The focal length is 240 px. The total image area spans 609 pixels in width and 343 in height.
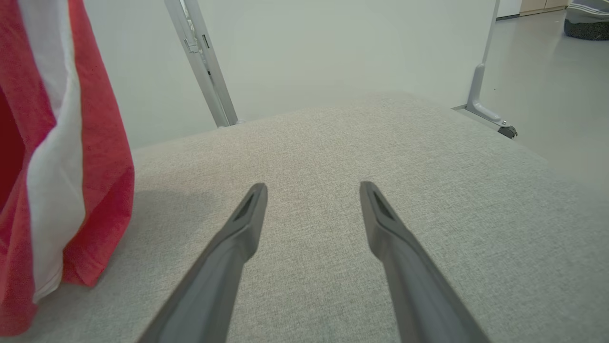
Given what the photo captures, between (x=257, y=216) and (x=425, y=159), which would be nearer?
(x=257, y=216)

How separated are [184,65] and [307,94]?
0.379m

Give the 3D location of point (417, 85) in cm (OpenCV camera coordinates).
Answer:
(44.7, -33.3, 90.6)

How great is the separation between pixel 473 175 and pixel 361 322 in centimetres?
19.5

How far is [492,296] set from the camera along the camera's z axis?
0.155 meters

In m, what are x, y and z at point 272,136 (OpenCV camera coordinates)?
(-0.048, -0.052, 0.367)

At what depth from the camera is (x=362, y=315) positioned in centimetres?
15.6

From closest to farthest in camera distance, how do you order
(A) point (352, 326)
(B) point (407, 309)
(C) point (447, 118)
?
(B) point (407, 309) → (A) point (352, 326) → (C) point (447, 118)

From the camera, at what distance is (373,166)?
276 millimetres

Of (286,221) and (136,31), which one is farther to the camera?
(136,31)

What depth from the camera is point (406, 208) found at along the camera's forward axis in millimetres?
221

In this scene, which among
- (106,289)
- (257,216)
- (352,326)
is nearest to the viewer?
(257,216)

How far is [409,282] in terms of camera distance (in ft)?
0.214

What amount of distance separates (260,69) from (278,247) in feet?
2.121

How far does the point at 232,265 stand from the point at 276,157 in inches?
9.62

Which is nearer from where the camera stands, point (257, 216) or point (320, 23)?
point (257, 216)

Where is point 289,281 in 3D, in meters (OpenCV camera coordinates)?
(-0.011, 0.086, 0.179)

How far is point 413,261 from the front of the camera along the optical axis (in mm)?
69

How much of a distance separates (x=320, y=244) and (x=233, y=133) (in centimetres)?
27.6

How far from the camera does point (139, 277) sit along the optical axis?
195mm

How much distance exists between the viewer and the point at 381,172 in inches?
10.46

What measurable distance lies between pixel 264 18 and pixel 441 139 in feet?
1.939

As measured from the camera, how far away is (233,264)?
0.074m
